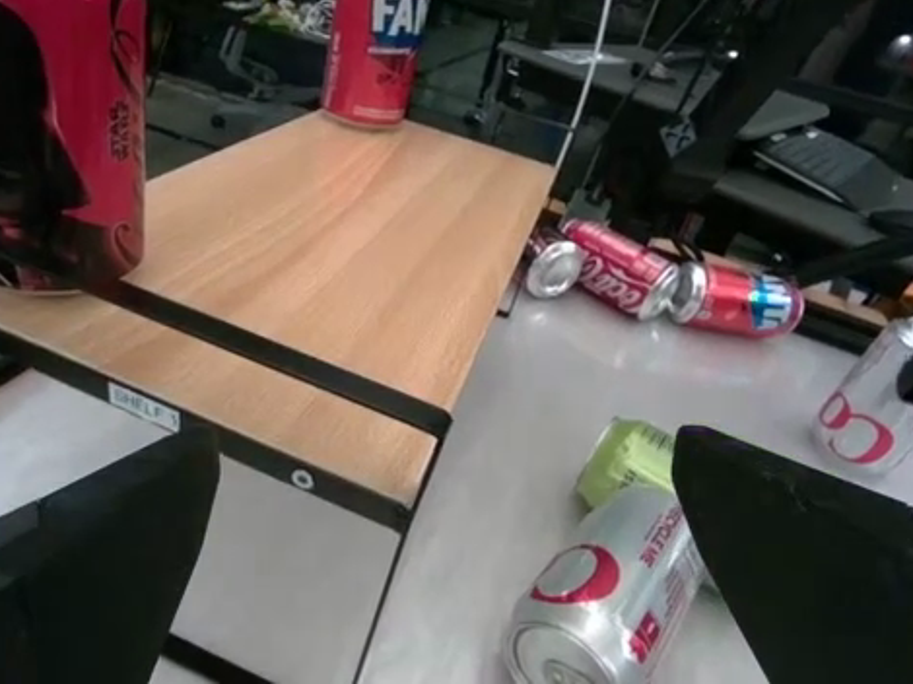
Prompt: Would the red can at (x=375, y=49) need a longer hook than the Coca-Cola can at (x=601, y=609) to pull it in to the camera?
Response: yes

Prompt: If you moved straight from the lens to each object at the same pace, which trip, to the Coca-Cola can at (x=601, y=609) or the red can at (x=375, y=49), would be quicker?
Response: the Coca-Cola can

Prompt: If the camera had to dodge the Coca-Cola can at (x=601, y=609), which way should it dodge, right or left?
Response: left

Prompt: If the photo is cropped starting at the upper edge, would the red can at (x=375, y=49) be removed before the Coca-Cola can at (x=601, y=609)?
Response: yes

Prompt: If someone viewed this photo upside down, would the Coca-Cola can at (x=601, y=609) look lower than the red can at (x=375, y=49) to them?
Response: no

